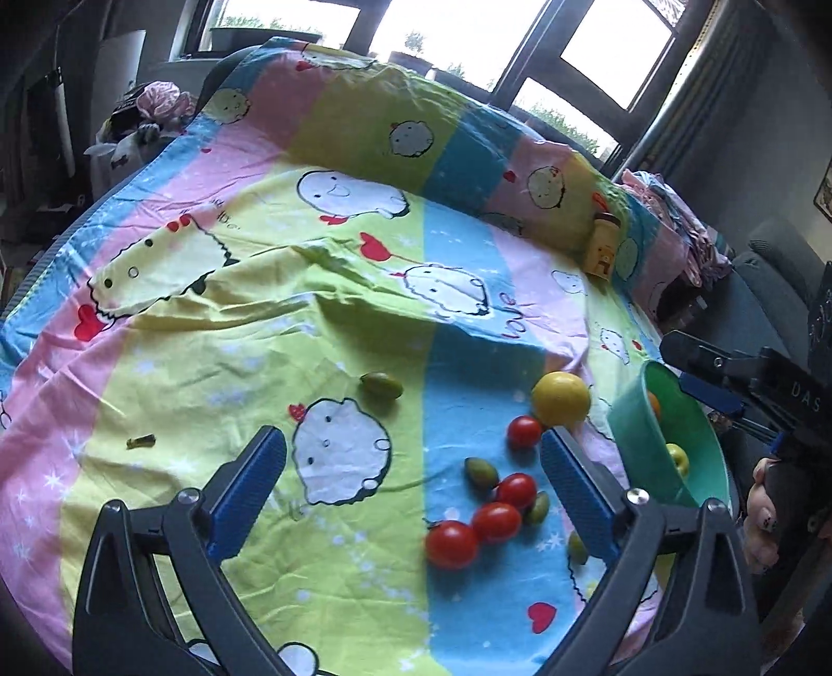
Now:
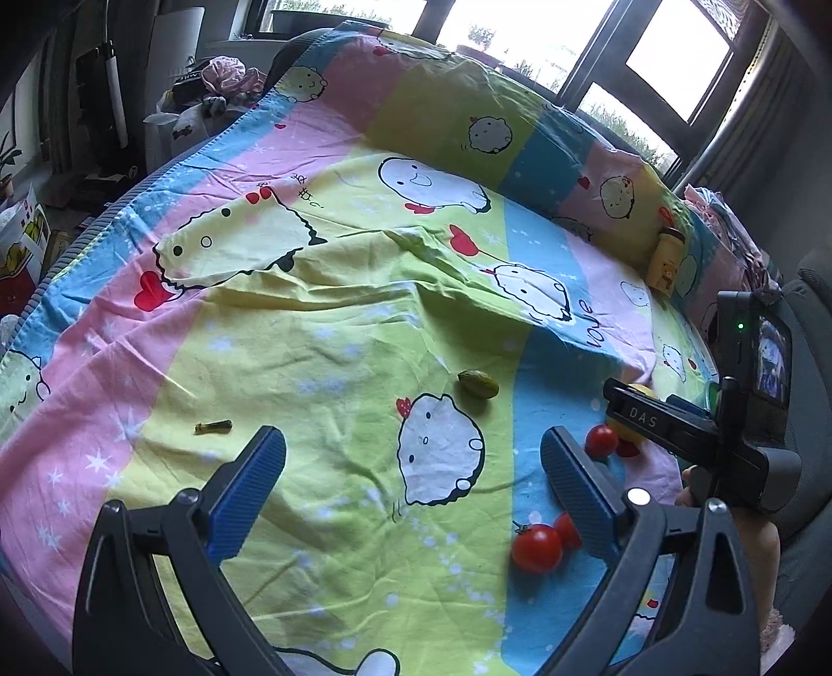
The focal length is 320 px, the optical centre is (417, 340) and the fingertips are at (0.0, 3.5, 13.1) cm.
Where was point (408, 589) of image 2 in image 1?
[320, 585]
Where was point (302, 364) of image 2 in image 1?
[212, 379]
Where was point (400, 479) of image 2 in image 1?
[297, 480]
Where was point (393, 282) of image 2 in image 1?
[294, 295]
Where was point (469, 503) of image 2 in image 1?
[378, 502]
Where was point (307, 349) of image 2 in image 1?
[215, 364]
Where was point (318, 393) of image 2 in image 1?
[225, 404]
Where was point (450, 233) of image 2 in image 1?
[360, 240]
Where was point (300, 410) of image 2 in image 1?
[210, 420]
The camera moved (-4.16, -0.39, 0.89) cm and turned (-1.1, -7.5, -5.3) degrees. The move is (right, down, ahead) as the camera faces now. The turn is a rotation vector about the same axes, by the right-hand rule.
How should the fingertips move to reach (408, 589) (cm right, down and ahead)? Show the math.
Same point in image 1: (320, 585)
Lens distortion: too large to triangulate
Estimated depth ~ 12.6 cm
Right of the camera ~ -0.4 cm
Down from the camera ~ 12.6 cm
From the fingertips = (right, down, depth) - fingertips = (-0.4, 12.6, 12.6) - (0.0, 3.5, 13.1) = (-0.4, 9.1, -0.5) cm
Between the fingers? no
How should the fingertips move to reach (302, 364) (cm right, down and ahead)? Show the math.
Same point in image 1: (212, 379)
Lens distortion: too large to triangulate
Estimated depth ~ 17.9 cm
Right of the camera ~ -6.7 cm
Down from the camera ~ 1.4 cm
From the fingertips = (right, down, depth) - fingertips = (-6.7, 1.4, 17.9) - (0.0, 3.5, 13.1) = (-6.7, -2.1, 4.8) cm
Between the fingers? no
